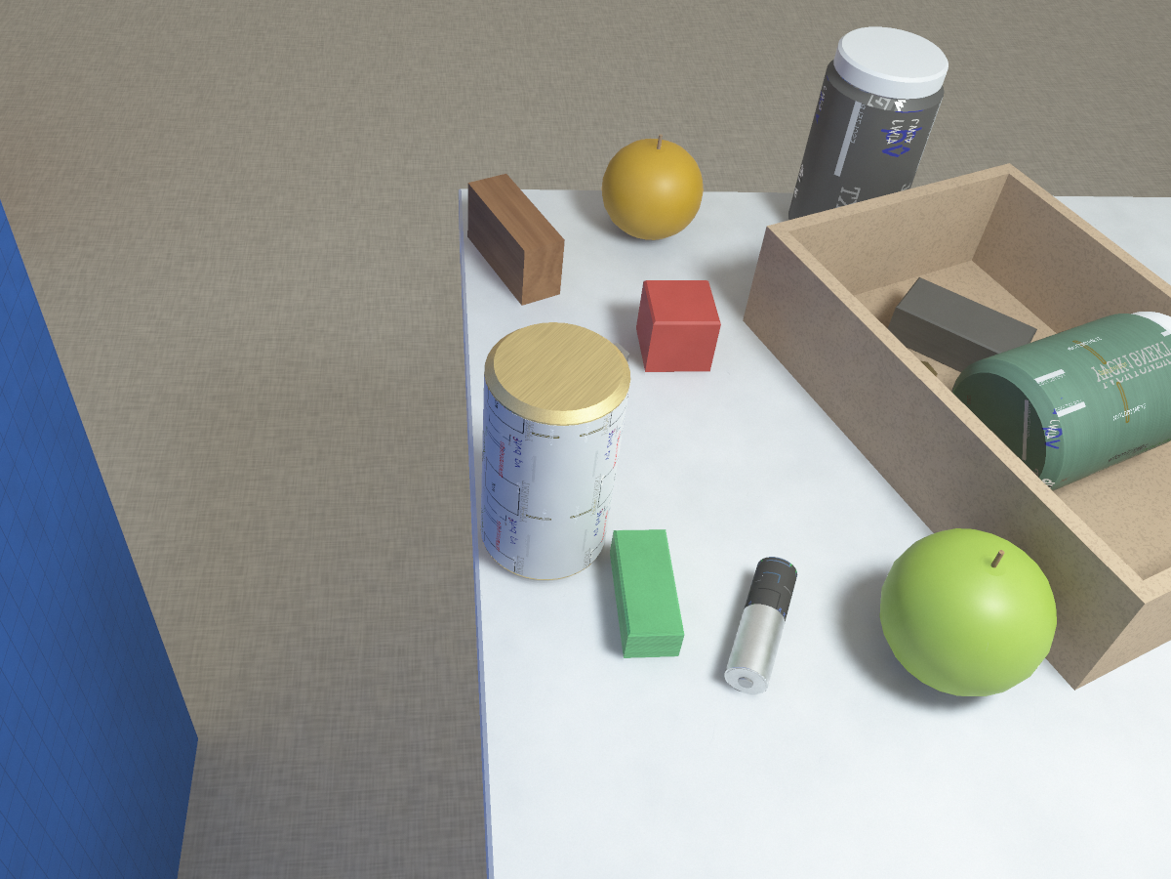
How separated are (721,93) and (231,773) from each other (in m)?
1.905

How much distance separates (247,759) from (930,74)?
1100 mm

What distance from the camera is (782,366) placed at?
67.6 centimetres

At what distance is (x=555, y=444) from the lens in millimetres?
470

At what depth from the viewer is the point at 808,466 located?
61.9 cm

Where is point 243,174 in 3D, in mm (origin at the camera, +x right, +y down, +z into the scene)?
(-689, -534, 2161)

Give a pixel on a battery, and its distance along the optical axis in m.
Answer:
(761, 626), 0.515 m

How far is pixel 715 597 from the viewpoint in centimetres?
55.0

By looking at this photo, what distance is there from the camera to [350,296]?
1933 millimetres

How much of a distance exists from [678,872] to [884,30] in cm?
53.9

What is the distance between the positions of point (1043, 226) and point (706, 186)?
1624mm

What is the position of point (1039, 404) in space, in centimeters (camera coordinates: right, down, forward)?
(23.6, -1.8, 55.6)

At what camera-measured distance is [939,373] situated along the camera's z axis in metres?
0.680

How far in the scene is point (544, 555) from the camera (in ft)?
1.732

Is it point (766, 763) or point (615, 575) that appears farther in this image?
point (615, 575)

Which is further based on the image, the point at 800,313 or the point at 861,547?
the point at 800,313

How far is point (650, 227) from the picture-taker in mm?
723

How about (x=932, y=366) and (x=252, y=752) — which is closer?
(x=932, y=366)
